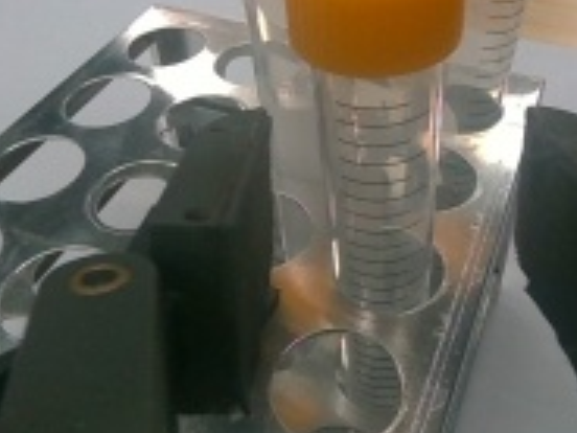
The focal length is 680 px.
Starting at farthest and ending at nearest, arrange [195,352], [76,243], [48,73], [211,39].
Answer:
[48,73] > [211,39] > [76,243] > [195,352]

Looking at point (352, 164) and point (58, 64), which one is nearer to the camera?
point (352, 164)

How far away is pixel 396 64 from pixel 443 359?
0.156 ft

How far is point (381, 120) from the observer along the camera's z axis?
0.273ft

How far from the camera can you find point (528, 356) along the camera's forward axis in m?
0.18

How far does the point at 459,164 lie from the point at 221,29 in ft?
0.24

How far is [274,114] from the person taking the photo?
111 mm

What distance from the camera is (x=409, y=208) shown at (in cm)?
9.7

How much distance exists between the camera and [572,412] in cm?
17.2

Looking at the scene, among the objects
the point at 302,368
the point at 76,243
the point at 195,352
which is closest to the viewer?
the point at 195,352

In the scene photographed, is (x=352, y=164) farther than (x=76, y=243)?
No

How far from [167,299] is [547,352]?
0.460ft

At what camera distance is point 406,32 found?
7.1 centimetres

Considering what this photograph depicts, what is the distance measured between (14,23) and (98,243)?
0.24 meters

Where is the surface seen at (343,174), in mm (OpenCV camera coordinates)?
(8, -6, 93)

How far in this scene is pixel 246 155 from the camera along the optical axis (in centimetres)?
8.8

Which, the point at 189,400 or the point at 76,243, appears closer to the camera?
the point at 189,400

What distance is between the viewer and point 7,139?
0.14 m

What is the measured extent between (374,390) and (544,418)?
0.09 m

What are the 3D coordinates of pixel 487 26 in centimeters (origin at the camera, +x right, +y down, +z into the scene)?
(3.7, -3.5, 12.2)

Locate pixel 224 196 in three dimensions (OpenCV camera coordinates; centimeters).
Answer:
(-0.7, -0.2, 7.9)

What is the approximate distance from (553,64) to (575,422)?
16.0 cm

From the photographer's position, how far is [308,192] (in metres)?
0.11
